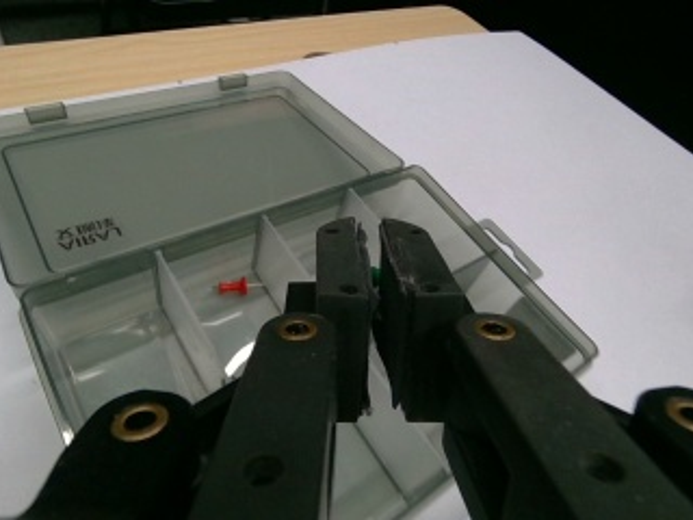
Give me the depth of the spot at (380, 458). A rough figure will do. Roughly 19 centimeters.
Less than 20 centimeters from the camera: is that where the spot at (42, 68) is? No.
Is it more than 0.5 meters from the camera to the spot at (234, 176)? No.
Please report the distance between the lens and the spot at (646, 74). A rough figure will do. Roughly 64 centimeters.
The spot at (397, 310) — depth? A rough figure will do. Roughly 9 centimeters.
